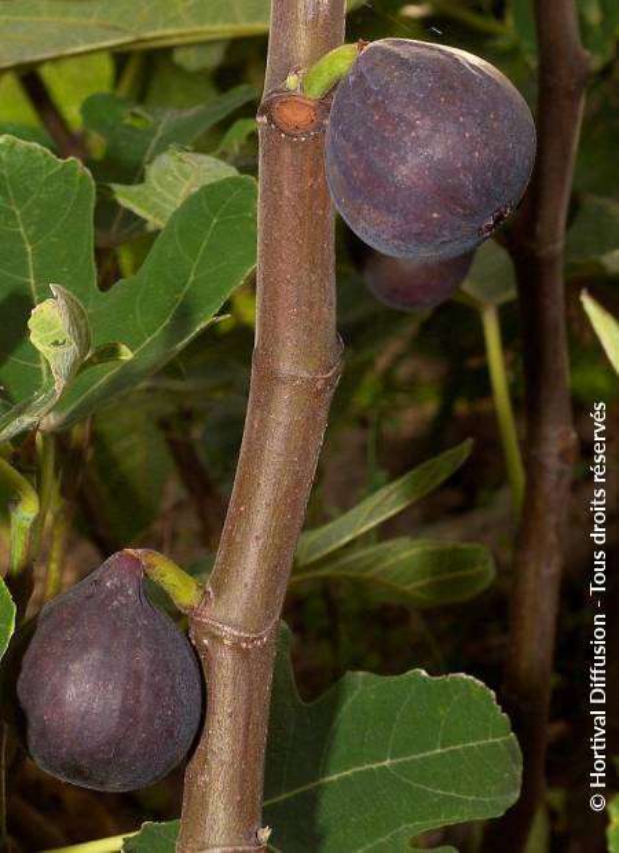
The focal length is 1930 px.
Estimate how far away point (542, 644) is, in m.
0.753
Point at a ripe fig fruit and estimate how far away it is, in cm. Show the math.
Location: (107, 684)
Edge pixels: (107, 560), (113, 789)
Span in pixels = sqrt((113 - 107)^2 + (789 - 560)^2) = 229 px
True span ≈ 5.5 cm
Distance from the camera = focal length * true span / span in pixels = 1930 * 5.5 / 229 = 46.4 cm
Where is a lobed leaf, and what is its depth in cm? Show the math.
Location: (380, 505)
Edge pixels: (296, 559), (472, 446)
Span in pixels = sqrt((472 - 296)^2 + (559 - 446)^2) = 209 px
True span ≈ 7.7 cm
Distance from the camera = focal length * true span / span in pixels = 1930 * 7.7 / 209 = 71.1 cm
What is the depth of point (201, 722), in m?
0.470
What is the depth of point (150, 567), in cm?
47.0
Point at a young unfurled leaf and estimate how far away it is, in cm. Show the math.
Location: (61, 335)
Edge pixels: (55, 285), (61, 392)
Span in pixels = sqrt((61 - 55)^2 + (392 - 285)^2) = 107 px
True span ≈ 2.5 cm
Distance from the camera = focal length * true span / span in pixels = 1930 * 2.5 / 107 = 45.1 cm
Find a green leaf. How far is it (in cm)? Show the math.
Location: (377, 762)
Edge pixels: (127, 842), (512, 735)
Span in pixels = sqrt((512 - 127)^2 + (842 - 735)^2) = 400 px
True span ≈ 12.4 cm
Distance from the camera = focal length * true span / span in pixels = 1930 * 12.4 / 400 = 59.8 cm
